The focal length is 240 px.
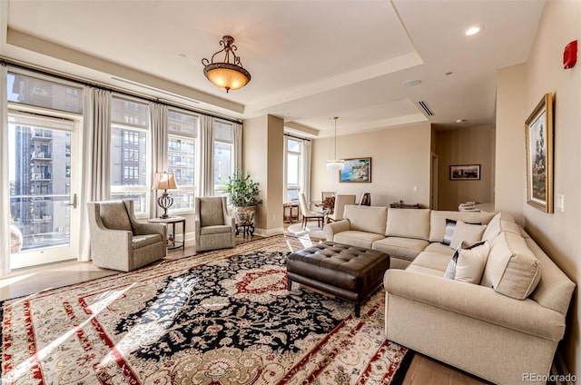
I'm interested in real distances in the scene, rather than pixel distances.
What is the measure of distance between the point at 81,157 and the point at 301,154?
252 inches

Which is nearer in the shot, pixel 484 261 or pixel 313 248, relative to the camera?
pixel 484 261

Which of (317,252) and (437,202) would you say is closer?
(317,252)

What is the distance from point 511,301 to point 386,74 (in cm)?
337

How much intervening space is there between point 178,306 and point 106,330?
601mm

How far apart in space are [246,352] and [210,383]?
34 centimetres

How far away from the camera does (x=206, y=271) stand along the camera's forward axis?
11.6ft

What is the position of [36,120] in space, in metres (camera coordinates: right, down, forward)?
(-3.85, -1.09, 3.71)

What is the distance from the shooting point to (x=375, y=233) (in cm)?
407

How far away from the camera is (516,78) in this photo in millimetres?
3377

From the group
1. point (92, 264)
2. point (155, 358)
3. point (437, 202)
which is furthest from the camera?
point (437, 202)

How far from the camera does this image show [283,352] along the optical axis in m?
1.88

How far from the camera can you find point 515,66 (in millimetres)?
3373

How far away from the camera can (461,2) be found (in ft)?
7.34

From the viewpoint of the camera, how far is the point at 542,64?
2.39 metres

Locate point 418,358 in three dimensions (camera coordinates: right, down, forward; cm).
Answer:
(96, 124, 183)

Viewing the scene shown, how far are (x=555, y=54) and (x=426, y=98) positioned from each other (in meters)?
2.91

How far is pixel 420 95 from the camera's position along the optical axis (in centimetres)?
460

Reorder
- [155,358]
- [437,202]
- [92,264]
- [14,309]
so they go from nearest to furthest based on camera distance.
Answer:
1. [155,358]
2. [14,309]
3. [92,264]
4. [437,202]

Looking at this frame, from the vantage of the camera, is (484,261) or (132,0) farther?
(132,0)

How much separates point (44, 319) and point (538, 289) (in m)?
3.93

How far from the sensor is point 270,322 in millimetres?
2262

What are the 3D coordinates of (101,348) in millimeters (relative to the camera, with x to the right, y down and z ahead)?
(-1477, 1215, 1907)
